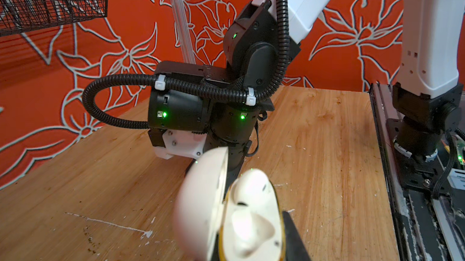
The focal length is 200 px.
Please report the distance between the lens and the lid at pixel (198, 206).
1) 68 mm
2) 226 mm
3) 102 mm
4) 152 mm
1
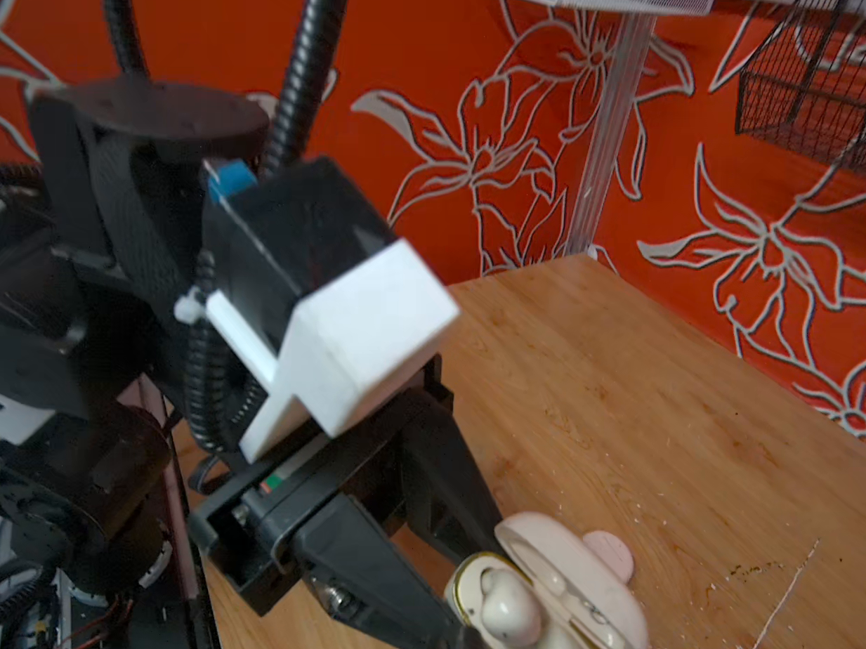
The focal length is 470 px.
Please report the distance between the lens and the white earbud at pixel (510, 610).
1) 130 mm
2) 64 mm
1
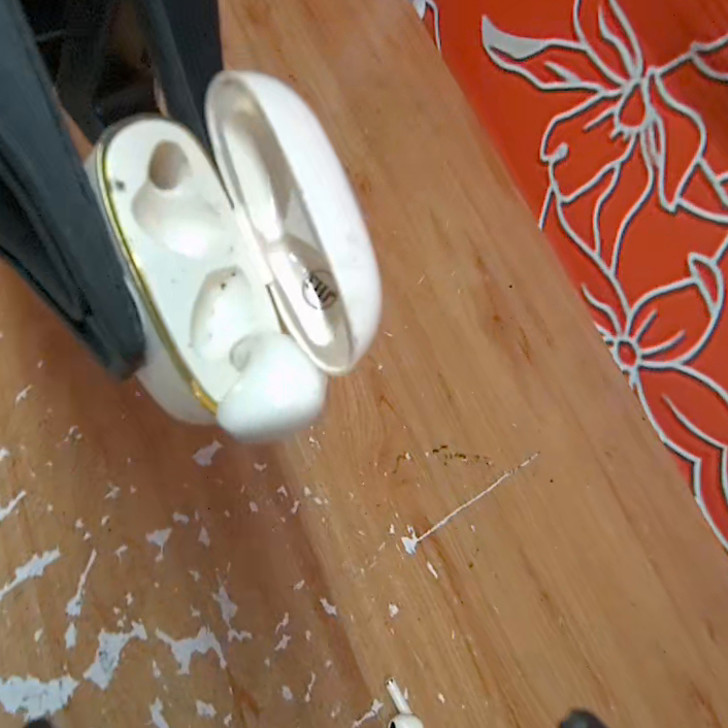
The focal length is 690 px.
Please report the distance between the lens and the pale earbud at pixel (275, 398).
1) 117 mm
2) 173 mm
1
